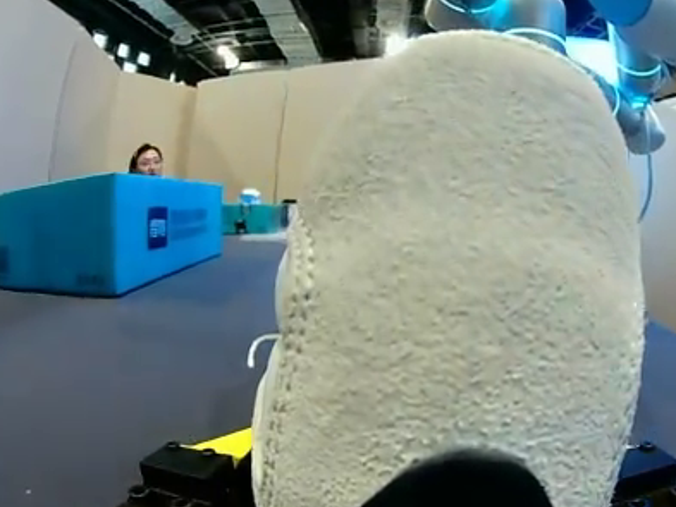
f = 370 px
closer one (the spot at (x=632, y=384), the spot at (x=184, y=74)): the spot at (x=632, y=384)
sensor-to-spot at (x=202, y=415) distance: 0.16 metres
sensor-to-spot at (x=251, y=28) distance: 4.70 metres
